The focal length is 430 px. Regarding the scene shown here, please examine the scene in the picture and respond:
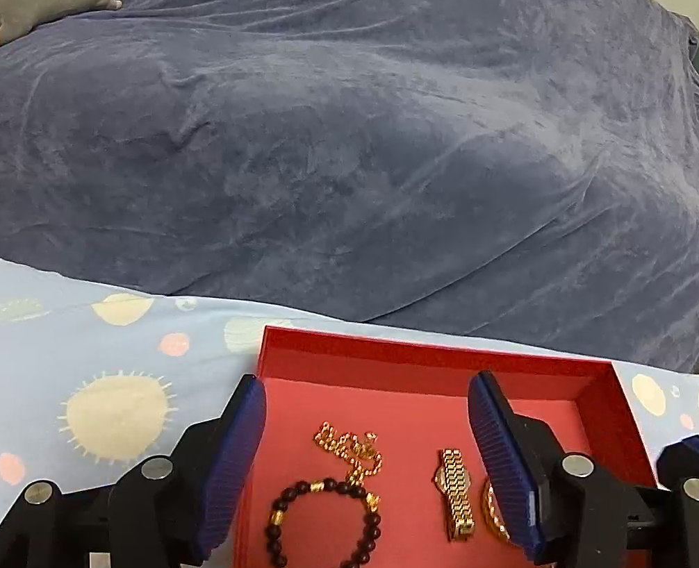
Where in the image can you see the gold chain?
(350,453)

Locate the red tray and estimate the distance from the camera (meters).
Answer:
(437, 359), 0.250 meters

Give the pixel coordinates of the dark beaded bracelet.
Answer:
[324, 532]

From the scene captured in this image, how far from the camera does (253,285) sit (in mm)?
737

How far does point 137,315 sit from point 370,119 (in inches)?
19.33

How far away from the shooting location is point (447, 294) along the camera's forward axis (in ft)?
2.440

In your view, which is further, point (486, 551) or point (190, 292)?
point (190, 292)

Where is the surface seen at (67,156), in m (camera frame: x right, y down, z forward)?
(-0.492, -0.217, 0.609)

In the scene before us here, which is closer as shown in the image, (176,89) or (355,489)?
(355,489)

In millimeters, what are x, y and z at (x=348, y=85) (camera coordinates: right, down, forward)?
(-4, -325, 652)

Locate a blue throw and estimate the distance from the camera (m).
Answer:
(340,108), 0.625 m

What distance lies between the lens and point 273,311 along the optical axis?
0.988ft

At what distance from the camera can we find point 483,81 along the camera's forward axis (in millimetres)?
831

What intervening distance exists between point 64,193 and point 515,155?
0.798 meters

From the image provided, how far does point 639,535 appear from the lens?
0.180 feet

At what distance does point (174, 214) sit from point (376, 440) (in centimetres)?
57.9

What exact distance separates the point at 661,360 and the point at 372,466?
36.26 inches

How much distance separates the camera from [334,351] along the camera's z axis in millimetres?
243

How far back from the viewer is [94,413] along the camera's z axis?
210 mm

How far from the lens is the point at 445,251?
2.325 ft

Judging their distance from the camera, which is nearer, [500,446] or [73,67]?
[500,446]
